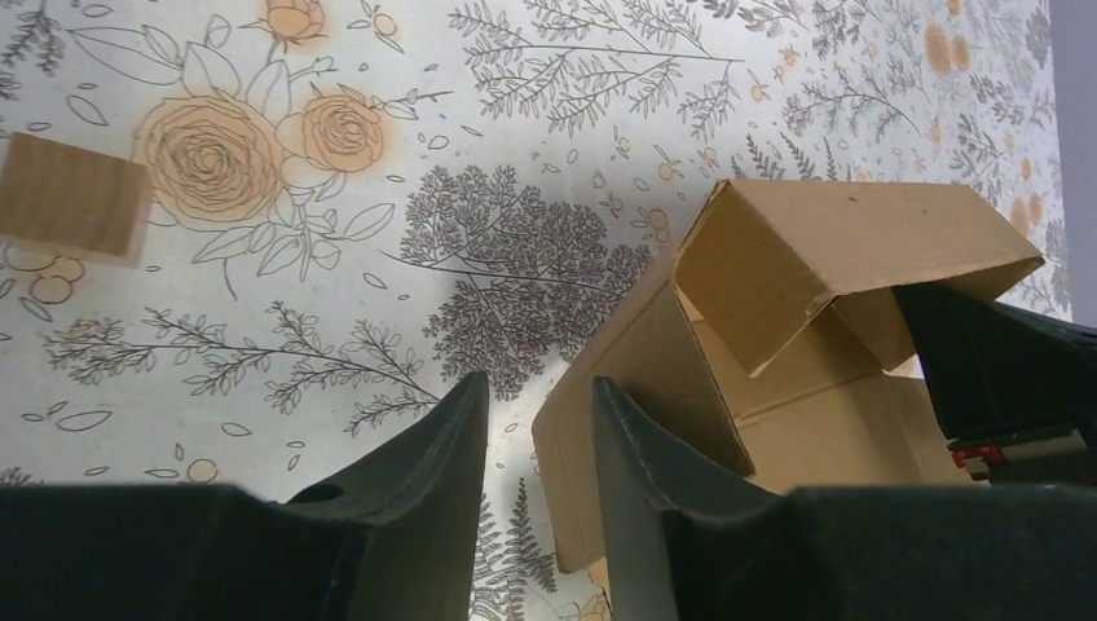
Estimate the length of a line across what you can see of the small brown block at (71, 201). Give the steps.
True size: about 2.5 cm
Opposite edges: (59, 253), (85, 150)
Size in pixels = sqrt((85 - 59)^2 + (253 - 150)^2) = 106 px
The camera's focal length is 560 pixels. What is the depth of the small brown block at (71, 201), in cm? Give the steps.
Depth = focal length * true size / size in pixels = 560 * 2.5 / 106 = 13.2 cm
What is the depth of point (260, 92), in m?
0.174
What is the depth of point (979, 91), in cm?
45.8
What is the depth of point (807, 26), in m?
0.332
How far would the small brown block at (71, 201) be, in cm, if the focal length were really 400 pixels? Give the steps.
Depth = focal length * true size / size in pixels = 400 * 2.5 / 106 = 9.4 cm
